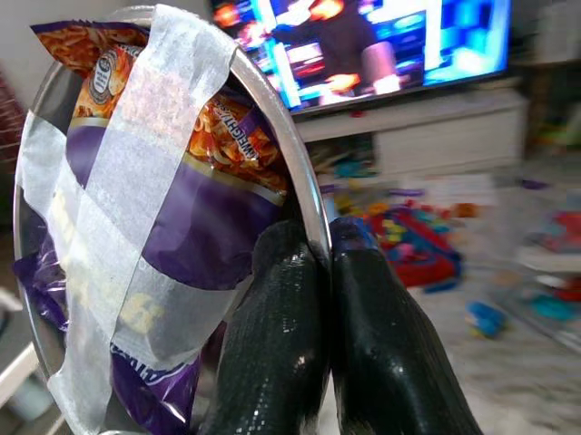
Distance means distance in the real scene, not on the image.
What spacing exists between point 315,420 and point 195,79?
86 millimetres

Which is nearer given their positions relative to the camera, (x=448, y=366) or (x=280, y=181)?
(x=448, y=366)

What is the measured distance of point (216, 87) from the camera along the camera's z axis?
96mm

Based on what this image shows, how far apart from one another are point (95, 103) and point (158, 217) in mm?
47

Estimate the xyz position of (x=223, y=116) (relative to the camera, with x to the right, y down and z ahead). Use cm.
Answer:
(-1.8, -2.6, 9.8)

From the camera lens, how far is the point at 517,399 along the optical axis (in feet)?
2.56

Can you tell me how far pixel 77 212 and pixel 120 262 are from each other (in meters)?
0.03

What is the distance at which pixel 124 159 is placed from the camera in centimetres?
11.4

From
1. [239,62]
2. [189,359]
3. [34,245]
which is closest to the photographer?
[239,62]

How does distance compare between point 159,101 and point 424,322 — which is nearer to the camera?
point 424,322

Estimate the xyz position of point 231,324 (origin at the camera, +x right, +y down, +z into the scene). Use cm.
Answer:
(-1.1, 2.0, 6.5)

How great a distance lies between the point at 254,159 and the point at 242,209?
0.051 ft

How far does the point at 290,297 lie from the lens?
63 millimetres

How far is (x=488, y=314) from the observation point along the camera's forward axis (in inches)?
36.07

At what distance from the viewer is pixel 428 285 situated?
1.04m

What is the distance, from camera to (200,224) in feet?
0.35

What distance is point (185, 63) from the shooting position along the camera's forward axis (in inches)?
3.93
